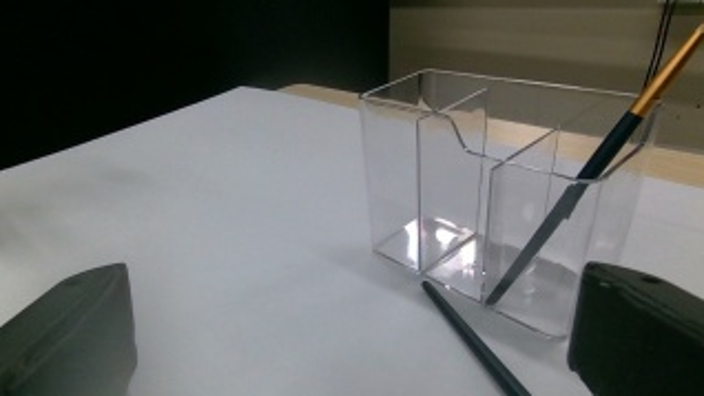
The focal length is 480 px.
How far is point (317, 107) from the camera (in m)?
0.572
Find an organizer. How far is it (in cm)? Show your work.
Location: (534, 129)
Opposite edges: (368, 181), (629, 221)
Span in the image = √((629 − 368)² + (221 − 181)²) = 264 px
Real span ≈ 12.8 cm
Distance = focal length × real span / span in the image = 480 × 12.8 / 264 = 23.3 cm
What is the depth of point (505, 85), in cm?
24.9
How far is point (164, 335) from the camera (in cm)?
27.1
